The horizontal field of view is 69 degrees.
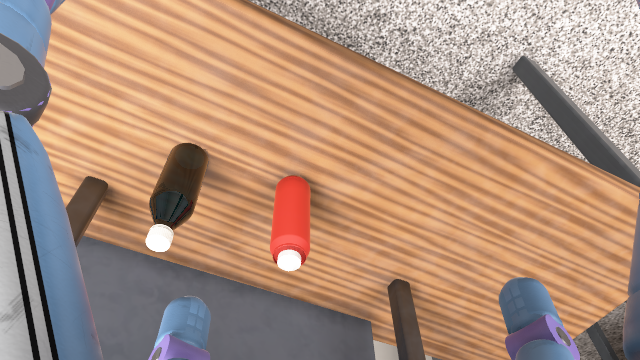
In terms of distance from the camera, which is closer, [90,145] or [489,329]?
[90,145]

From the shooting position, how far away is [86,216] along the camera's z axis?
0.73 metres

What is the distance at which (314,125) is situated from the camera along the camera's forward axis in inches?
29.09

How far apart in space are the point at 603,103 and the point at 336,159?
4.485 feet

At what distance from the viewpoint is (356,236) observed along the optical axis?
0.89 meters

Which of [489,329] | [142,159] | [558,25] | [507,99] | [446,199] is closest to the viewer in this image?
[142,159]

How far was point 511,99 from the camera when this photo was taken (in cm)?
166.4

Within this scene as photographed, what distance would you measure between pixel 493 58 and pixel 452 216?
3.024ft

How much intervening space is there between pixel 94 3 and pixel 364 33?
1.03 m

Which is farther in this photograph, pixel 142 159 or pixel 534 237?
pixel 534 237

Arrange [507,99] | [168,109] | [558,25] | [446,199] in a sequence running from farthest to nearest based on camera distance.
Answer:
1. [507,99]
2. [558,25]
3. [446,199]
4. [168,109]

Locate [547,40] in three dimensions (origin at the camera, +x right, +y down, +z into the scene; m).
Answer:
(0.754, -0.462, 1.534)

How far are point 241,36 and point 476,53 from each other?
113.1 centimetres

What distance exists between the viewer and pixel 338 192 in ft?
2.70

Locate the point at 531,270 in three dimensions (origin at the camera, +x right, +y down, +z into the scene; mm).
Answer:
(435, 186, 954)

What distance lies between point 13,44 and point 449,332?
1.12 m

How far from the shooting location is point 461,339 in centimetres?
109.7

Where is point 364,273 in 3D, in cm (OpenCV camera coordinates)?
(9.1, 19.2, 95.2)

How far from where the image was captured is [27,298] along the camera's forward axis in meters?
0.06

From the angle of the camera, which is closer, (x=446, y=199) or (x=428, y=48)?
(x=446, y=199)

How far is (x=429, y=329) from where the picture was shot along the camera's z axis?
3.514 ft

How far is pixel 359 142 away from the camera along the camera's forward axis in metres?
0.76

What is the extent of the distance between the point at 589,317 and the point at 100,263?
3.435ft
